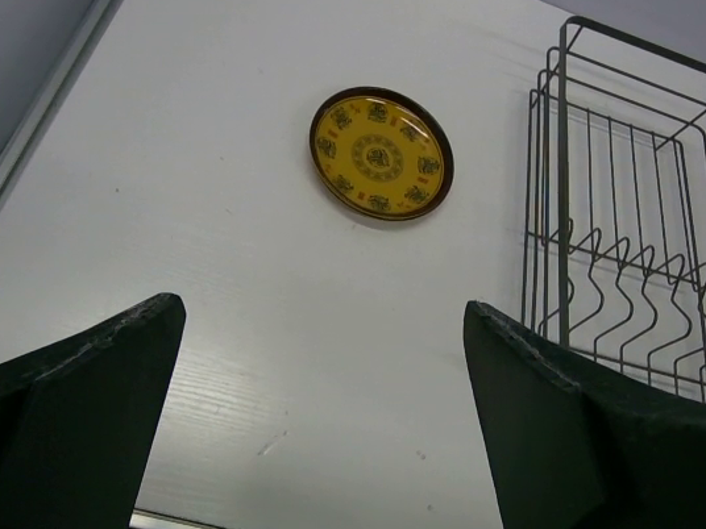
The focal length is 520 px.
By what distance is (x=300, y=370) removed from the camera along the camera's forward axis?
0.434m

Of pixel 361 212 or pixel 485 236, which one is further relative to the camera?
pixel 485 236

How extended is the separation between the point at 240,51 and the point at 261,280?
25.2cm

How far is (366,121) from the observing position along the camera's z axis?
0.535 metres

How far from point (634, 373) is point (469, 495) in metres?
0.217

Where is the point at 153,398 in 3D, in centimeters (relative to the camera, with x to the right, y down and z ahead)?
(-5.0, 3.4, 12.9)

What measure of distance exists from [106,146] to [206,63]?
135 millimetres

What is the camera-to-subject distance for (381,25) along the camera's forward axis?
0.597m

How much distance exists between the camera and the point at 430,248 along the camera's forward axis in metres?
0.509

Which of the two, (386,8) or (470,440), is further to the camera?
(386,8)

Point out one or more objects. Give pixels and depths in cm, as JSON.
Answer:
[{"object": "brown-yellow patterned plate", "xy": [381, 153], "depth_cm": 52.7}]

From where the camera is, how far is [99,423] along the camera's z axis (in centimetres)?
10.1

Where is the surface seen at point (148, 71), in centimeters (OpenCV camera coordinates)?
(-20.0, -18.9, 49.4)

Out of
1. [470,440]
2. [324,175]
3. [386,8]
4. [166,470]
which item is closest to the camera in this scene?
[166,470]

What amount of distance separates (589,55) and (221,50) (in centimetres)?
47.6

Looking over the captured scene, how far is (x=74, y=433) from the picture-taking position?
0.092 meters

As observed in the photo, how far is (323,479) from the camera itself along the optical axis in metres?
0.410

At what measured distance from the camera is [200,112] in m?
0.494
